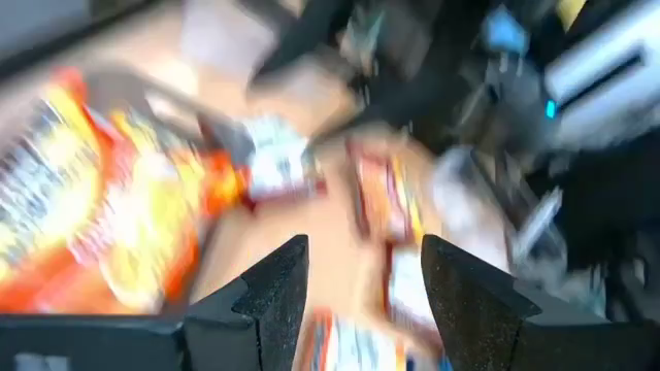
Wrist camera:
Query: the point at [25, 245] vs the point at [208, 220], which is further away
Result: The point at [208, 220]
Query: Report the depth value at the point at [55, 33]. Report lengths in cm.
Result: Around 31.4 cm
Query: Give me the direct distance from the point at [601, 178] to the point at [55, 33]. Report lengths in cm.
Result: Around 84.5 cm
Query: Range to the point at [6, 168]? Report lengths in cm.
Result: Around 16.9 cm
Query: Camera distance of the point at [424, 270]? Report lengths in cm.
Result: Around 10.3 cm
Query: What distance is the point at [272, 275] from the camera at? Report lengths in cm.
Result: Around 7.5 cm
